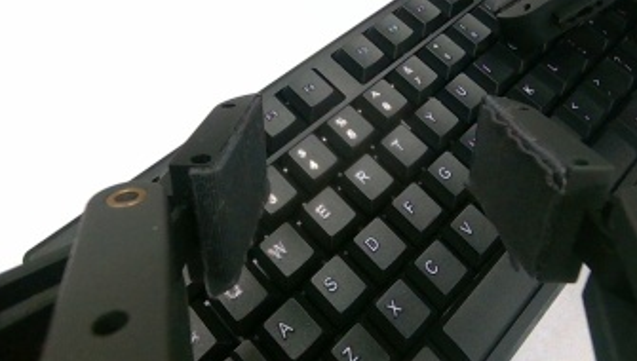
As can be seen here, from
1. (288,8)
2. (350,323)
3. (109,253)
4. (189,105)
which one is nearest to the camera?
(109,253)

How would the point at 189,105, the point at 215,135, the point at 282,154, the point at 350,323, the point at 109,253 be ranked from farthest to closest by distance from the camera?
the point at 189,105 > the point at 282,154 > the point at 350,323 > the point at 215,135 > the point at 109,253

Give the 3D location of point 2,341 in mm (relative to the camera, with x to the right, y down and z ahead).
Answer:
(-47, 24, 65)

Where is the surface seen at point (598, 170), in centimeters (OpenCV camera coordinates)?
(5.0, -0.2, 7.0)

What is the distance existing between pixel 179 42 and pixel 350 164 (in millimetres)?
103

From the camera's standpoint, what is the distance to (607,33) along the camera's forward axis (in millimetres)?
180

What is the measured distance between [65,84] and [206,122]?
0.12 meters

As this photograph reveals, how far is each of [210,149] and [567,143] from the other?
7.2 centimetres

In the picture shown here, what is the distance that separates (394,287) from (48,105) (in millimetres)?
155

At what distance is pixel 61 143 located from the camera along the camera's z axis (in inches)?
6.49

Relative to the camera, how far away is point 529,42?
16.5 cm

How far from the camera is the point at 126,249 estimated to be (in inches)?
2.61

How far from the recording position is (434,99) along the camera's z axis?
0.16 meters

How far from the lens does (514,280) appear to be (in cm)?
13.5

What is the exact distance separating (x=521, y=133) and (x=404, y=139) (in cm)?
6.7

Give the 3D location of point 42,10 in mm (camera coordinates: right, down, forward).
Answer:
(-128, -79, 194)

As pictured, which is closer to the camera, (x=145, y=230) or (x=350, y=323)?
(x=145, y=230)

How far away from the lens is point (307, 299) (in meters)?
0.13

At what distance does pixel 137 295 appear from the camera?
5.8cm

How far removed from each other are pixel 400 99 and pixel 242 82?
71mm

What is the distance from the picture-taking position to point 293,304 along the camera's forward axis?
127 mm

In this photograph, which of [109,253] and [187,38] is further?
[187,38]

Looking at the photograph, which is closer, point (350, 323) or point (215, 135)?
point (215, 135)
